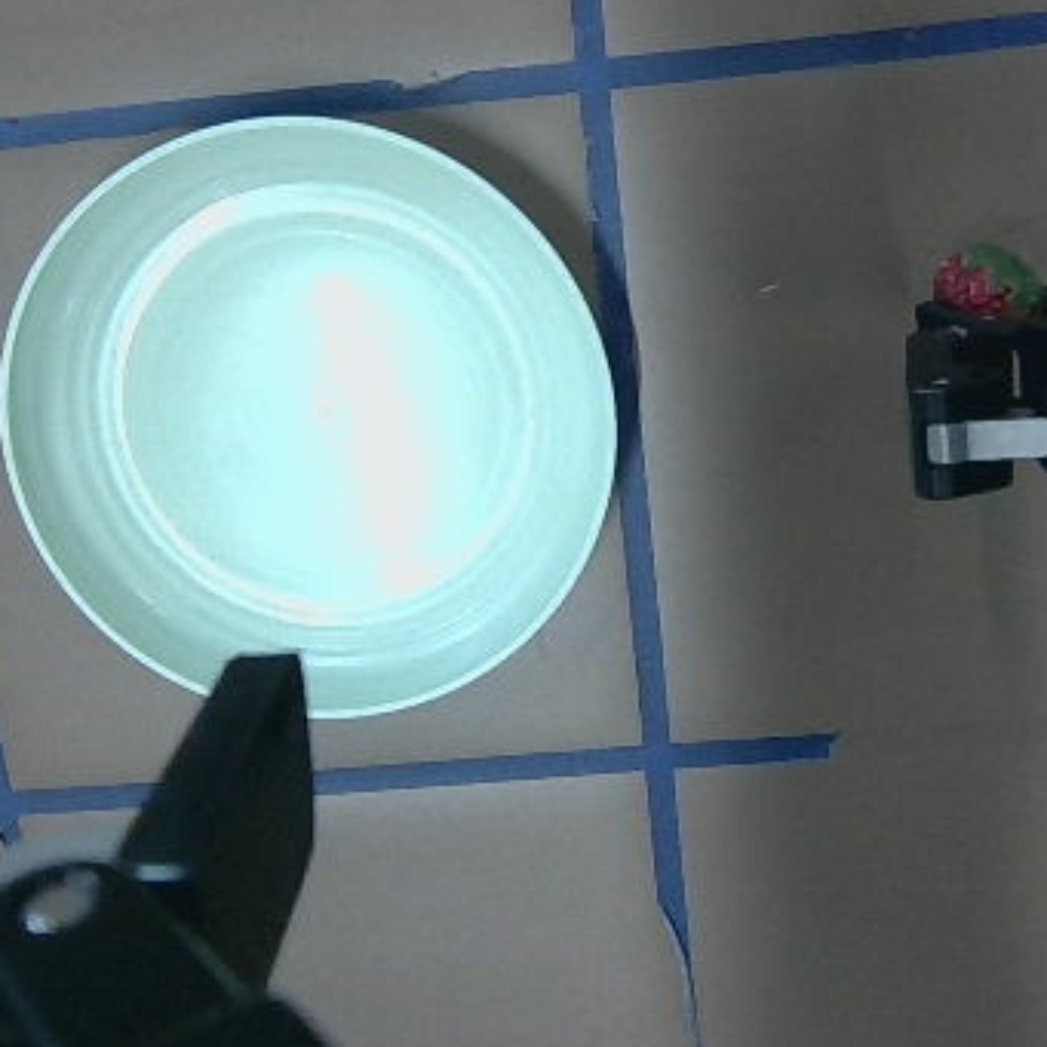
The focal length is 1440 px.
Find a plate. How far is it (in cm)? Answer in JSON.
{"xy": [311, 403], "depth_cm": 46.8}
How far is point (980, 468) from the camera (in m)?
0.338
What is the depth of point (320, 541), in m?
0.479
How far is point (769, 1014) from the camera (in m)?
0.523
